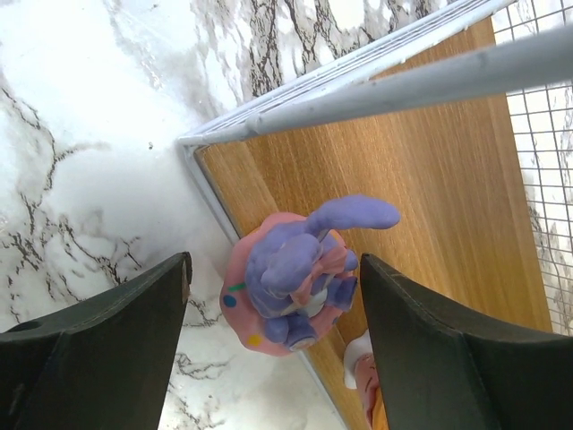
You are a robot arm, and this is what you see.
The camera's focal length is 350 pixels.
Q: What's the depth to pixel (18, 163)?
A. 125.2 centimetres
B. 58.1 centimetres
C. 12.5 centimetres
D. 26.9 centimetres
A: C.
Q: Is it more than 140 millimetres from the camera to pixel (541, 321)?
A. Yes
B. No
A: A.
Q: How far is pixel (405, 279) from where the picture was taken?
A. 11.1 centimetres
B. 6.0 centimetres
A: A.
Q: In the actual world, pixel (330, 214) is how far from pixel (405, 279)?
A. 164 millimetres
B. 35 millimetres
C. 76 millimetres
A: B.
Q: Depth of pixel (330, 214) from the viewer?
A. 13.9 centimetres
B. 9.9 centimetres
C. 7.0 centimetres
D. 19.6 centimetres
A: B.
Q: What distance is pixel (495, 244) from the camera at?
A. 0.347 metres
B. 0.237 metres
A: B.
